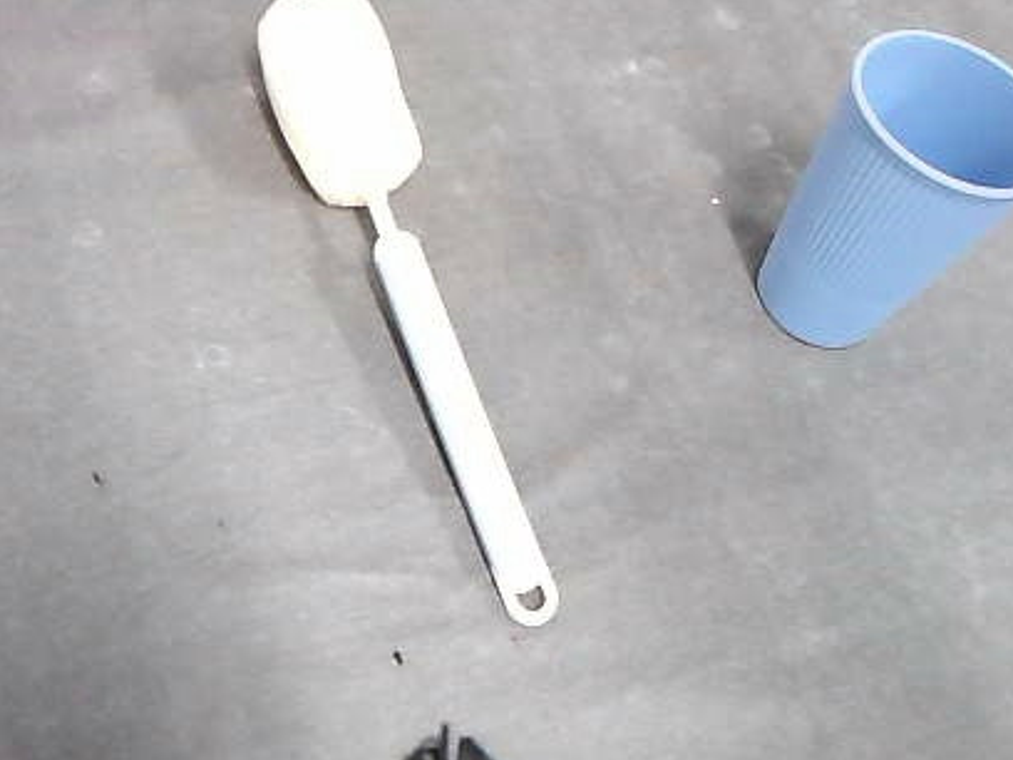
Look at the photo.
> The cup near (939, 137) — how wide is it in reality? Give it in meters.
The cup near (939, 137): about 0.069 meters.
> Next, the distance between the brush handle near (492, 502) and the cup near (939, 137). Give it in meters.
Straight line: 0.235 meters.
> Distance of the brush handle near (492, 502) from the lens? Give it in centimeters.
Depth: 40.5 centimeters.
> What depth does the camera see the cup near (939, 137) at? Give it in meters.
Roughly 0.449 meters.
